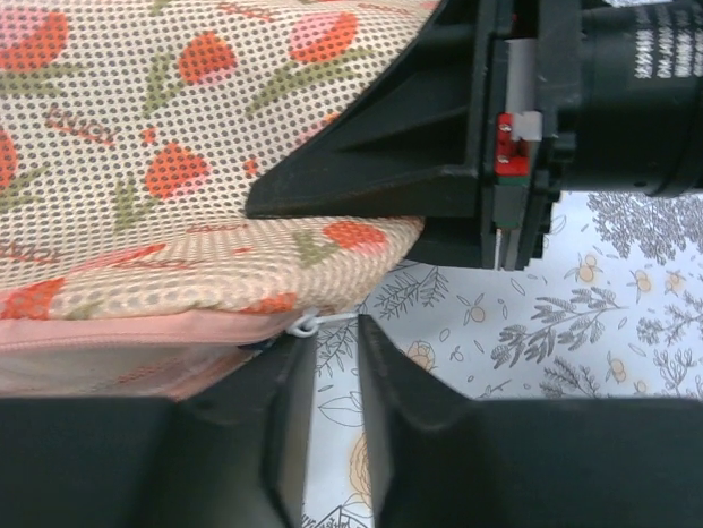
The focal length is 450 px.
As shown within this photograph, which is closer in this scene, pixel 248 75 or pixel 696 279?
pixel 248 75

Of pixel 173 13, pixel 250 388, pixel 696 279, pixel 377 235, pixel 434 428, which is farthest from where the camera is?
pixel 696 279

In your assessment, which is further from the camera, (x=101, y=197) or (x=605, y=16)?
(x=101, y=197)

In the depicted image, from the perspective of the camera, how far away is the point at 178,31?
15.7 cm

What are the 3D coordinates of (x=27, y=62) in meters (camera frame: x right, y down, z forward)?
(-0.110, -0.069, 0.148)

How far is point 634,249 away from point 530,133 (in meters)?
0.255

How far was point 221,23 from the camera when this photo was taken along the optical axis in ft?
0.522

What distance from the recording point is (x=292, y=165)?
0.498 feet

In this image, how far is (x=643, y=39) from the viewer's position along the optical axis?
12.3cm

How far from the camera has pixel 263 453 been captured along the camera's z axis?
0.046 metres

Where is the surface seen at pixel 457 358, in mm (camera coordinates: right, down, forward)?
(58, 52, 245)

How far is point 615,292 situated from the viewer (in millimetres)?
294

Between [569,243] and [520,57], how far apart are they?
0.655 feet

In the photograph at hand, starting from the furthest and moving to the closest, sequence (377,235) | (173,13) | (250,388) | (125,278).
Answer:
(173,13)
(377,235)
(125,278)
(250,388)

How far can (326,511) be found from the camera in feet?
0.659

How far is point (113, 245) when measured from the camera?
0.140 metres

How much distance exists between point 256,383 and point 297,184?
80mm

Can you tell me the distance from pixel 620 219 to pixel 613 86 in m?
0.226

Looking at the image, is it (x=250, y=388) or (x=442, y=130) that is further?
(x=442, y=130)

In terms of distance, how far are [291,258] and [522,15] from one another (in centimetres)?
10.4

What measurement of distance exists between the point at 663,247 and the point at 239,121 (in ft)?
1.022

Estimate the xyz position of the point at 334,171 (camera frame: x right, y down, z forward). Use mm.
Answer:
(-6, -30, 145)

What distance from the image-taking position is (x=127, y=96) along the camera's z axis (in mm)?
154
